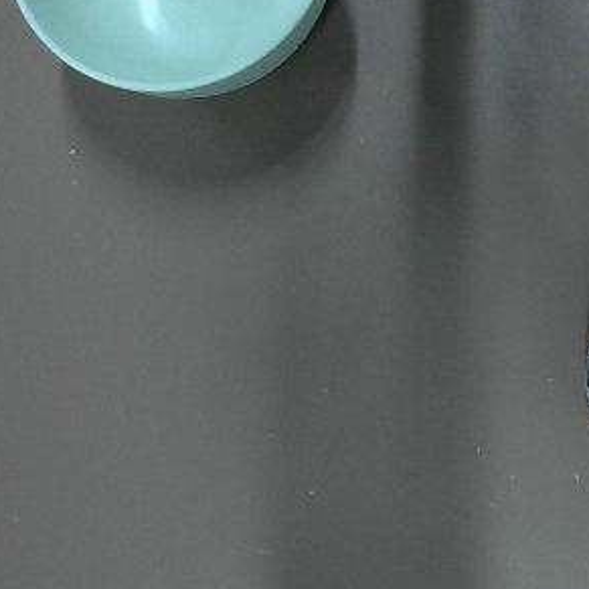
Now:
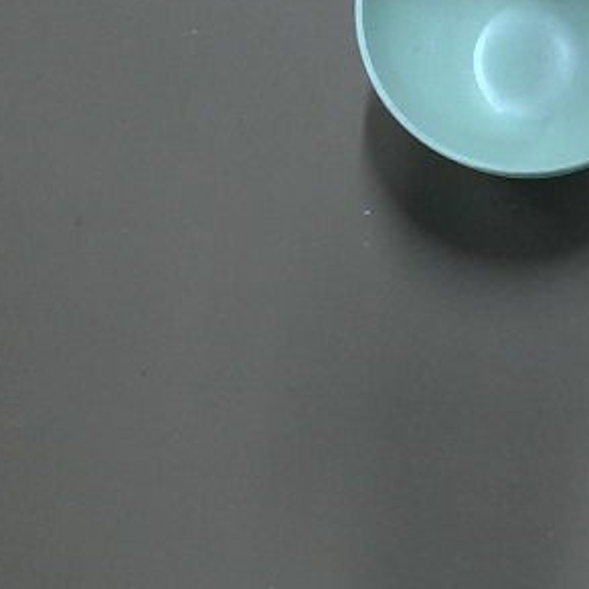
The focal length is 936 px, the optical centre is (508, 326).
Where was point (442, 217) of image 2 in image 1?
[143, 149]
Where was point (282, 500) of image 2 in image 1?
[17, 436]
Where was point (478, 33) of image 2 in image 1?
out of view
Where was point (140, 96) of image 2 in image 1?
out of view
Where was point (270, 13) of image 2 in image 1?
out of view
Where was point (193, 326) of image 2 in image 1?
out of view
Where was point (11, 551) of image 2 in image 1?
out of view
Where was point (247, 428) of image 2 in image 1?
out of view
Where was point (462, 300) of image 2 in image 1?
[169, 225]
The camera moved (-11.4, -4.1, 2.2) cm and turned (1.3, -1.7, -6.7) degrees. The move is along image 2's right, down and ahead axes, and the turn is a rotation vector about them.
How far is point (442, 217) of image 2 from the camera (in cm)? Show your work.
Same point in image 1: (143, 149)
Lens distortion: small
Corrected for the turn = (143, 149) rotated by (-1.3, 1.7, 6.7) degrees = (198, 134)
Shift in x = 198 - 442 = -244 px
Pixels from centre = 198 - 508 = -310 px
Depth = (focal length × move right - pixels from centre × move ahead) / shift = (936 × (-11.4) - (-310) × 2.2) / (-244) = (-10670.4 - (-682)) / (-244) = -9988.4 / (-244) = 40.9 cm
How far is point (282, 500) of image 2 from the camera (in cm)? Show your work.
Same point in image 1: (17, 436)
Lens distortion: small
Corrected for the turn = (17, 436) rotated by (-1.3, 1.7, 6.7) degrees = (40, 400)
Shift in x = 40 - 282 = -242 px
Pixels from centre = 40 - 508 = -468 px
Depth = (focal length × move right - pixels from centre × move ahead) / shift = (936 × (-11.4) - (-468) × 2.2) / (-242) = (-10670.4 - (-1029.6)) / (-242) = -9640.8 / (-242) = 39.8 cm
